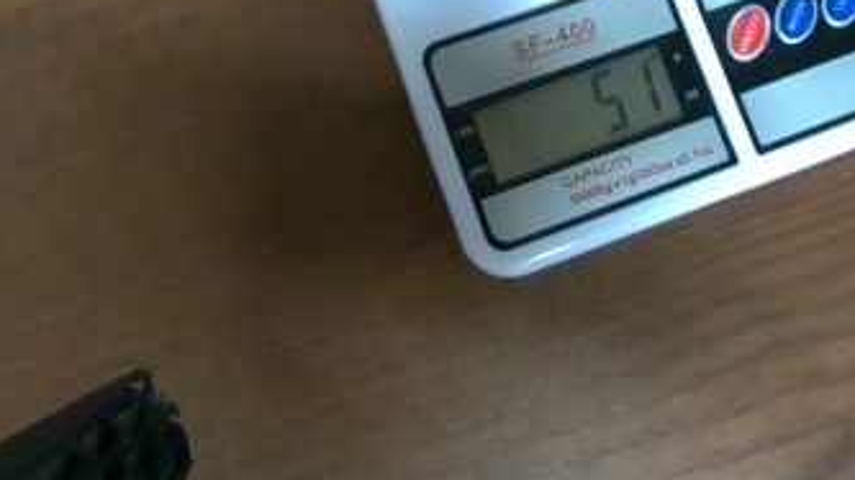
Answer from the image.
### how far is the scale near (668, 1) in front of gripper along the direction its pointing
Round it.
6 in

